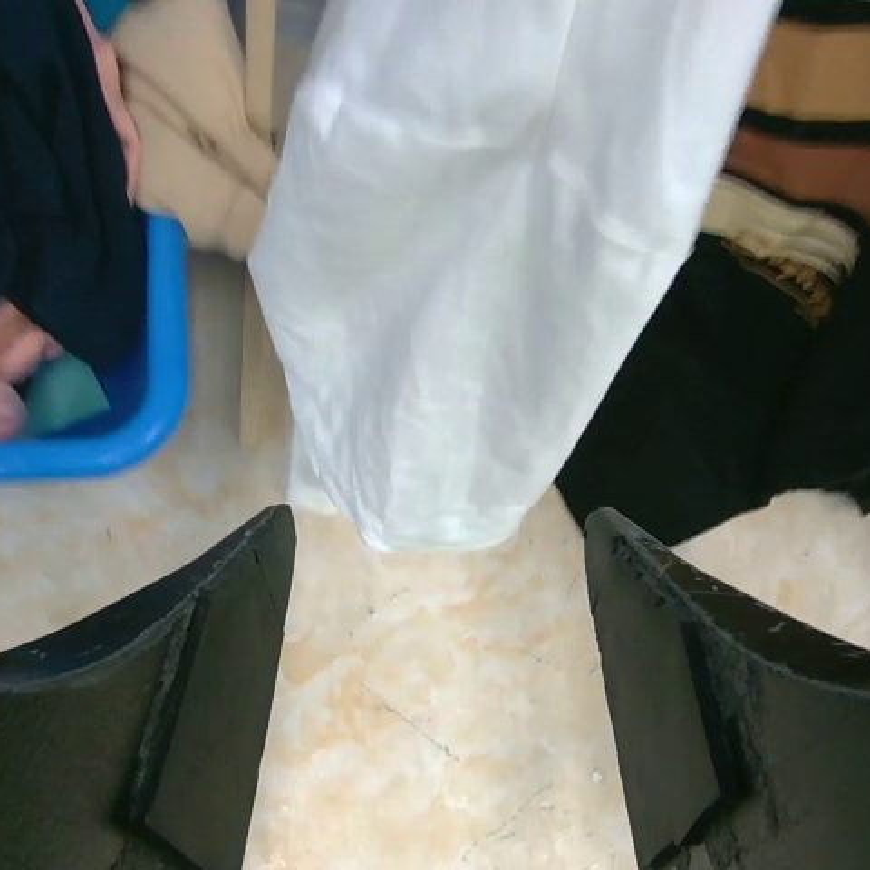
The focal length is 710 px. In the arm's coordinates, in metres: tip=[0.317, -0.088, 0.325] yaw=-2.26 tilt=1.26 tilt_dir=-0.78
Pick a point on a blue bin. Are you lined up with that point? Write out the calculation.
Blue bin: at (67, 444)
Spot straight below the gripper: (323, 649)
Offset right in the picture ≈ -0.127 m
Offset up in the picture ≈ 0.073 m
Picture right, in the arm's axes = (cos(yaw), sin(yaw)) = (cos(-2.26), sin(-2.26)) = (-0.636, -0.772)
Picture up, in the arm's axes = (-sin(yaw), cos(yaw)) = (0.772, -0.636)
Move = offset right × picture right + offset up × picture up = -0.127 × (-0.636, -0.772) + 0.073 × (0.772, -0.636) = (0.137, 0.052) m
New position = tip + move = (0.317, -0.088) + (0.137, 0.052) = (0.454, -0.036) m
Length of the move = √(0.137² + 0.052²) = 0.147 m
Lined up (within 0.02 m)? 0.147 ≥ 0.02, so no
